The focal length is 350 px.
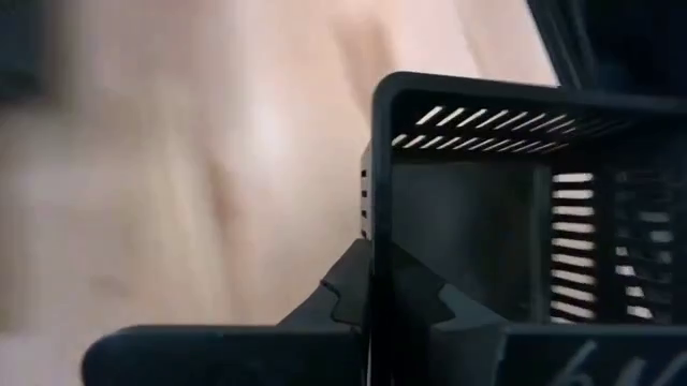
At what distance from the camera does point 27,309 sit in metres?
0.155

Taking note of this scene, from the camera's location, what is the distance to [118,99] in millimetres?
178

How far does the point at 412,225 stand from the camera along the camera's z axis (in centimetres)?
16.9

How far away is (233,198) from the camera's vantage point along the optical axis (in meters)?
0.179

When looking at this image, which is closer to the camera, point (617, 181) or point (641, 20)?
point (617, 181)

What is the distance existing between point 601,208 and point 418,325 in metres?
0.148

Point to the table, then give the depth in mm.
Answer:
(173, 161), 177 mm

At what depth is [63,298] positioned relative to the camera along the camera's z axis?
6.21 inches

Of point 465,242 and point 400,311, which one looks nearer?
point 400,311

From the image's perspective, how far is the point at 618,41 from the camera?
9.38 inches

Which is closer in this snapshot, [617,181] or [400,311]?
[400,311]

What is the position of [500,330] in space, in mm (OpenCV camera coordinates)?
(17, 15, 38)

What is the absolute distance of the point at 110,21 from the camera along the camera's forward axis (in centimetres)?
18.5

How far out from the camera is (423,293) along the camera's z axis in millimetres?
69

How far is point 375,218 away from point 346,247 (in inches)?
3.64

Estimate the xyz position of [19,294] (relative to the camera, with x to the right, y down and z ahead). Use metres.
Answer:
(-0.147, 0.045, 0.156)

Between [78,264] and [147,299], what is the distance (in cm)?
3.6

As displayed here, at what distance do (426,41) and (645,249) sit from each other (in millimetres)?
157

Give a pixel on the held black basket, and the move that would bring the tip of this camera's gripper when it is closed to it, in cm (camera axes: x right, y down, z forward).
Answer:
[505, 204], offset (7.3, -1.5, 7.1)
